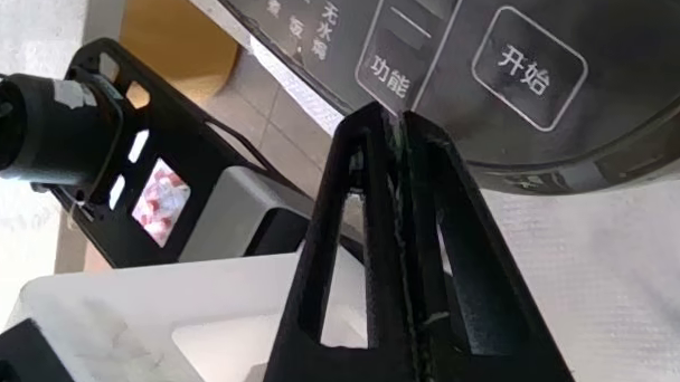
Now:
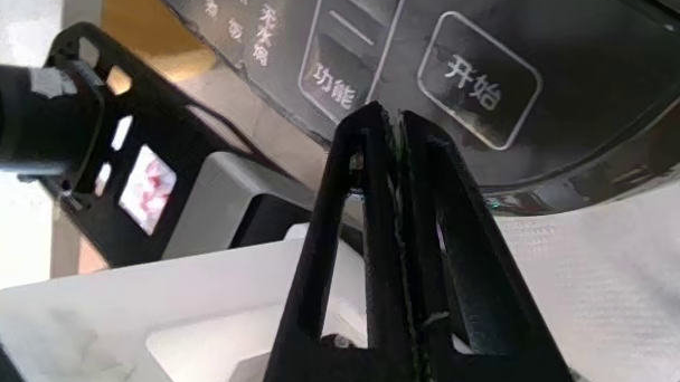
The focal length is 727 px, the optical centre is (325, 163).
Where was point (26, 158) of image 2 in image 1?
[44, 165]
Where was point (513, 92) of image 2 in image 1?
[561, 77]
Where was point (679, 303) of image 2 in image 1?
out of view
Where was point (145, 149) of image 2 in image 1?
[160, 162]
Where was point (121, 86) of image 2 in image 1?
[139, 101]
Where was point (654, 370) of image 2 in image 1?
out of view
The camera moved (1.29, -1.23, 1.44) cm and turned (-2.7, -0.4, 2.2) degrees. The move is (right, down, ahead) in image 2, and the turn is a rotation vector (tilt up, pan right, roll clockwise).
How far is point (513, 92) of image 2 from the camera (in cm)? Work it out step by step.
In image 1: (561, 77)
Lens distortion: small
Corrected for the turn = (561, 77) rotated by (2.7, 0.4, -2.2) degrees = (564, 33)
Parallax in y = 33 - 92 = -59 px
Pixels from centre = 33 - 163 = -130 px
Depth = (focal length * move down - pixels from centre * move ahead) / parallax = (727 * (-1.23) - (-130) * 1.44) / (-59) = (-894.21 - (-187.2)) / (-59) = -707.01 / (-59) = 12.0 cm
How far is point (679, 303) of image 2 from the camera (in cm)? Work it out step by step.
In image 1: out of view, so can't triangulate
Depth ≈ 31.3 cm
